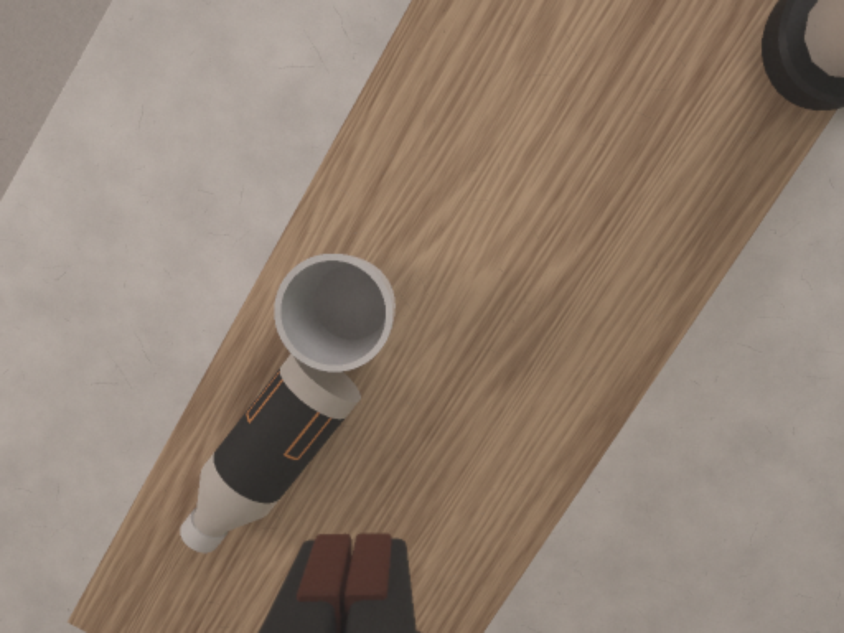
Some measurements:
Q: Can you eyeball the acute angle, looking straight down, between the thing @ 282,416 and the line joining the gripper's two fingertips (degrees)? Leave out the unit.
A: 51
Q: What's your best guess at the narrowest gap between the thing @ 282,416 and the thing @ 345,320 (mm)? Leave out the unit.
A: 11
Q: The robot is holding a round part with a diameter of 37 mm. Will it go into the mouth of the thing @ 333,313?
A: Yes
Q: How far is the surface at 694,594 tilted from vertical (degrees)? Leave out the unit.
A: 90
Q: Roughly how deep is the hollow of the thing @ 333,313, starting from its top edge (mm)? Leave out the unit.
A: 69
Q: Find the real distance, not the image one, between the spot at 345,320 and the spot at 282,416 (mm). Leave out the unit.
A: 83
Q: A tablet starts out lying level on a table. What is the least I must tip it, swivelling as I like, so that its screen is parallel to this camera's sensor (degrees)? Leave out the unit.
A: 7
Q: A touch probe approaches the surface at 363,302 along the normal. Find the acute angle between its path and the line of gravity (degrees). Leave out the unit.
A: 0
